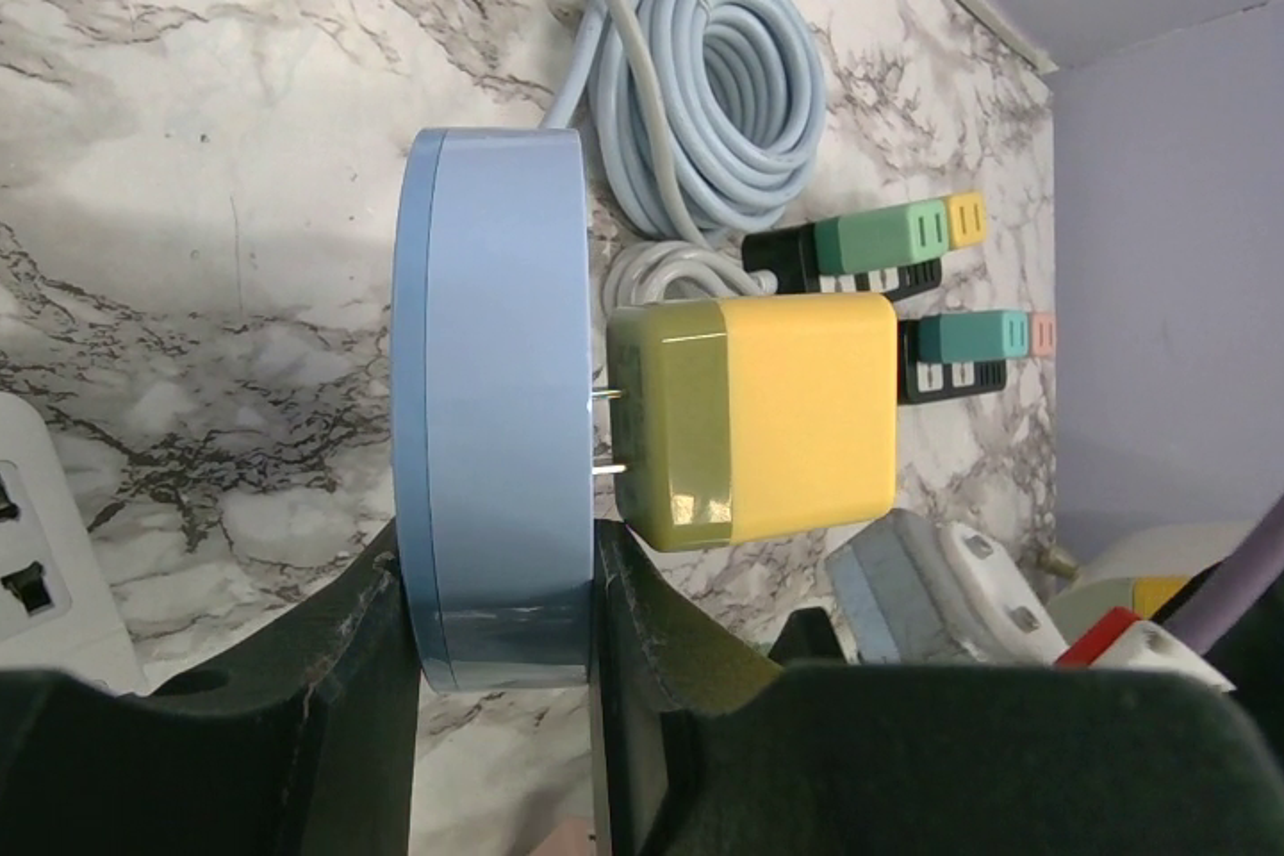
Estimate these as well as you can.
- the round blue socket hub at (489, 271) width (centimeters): 2.6
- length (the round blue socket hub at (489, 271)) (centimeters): 8.7
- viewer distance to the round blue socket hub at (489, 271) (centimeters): 10.6
